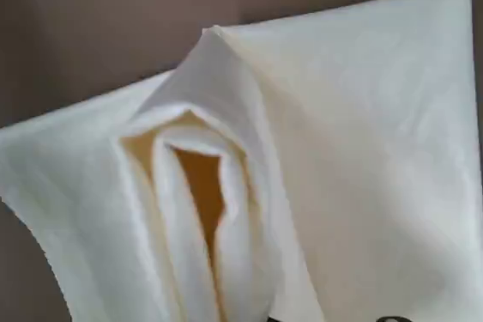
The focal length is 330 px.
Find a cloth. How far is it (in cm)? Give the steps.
Pixel: (289, 176)
Endpoints: (39, 243), (479, 159)
Size in the image = sqrt((479 - 39)^2 + (243 - 159)^2) = 448 px
Physical size ≈ 36.0 cm
Depth = focal length * physical size / size in the image = 330 * 36.0 / 448 = 26.5 cm
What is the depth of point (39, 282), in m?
0.309
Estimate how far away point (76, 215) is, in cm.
27.4
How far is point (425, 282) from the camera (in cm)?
26.1
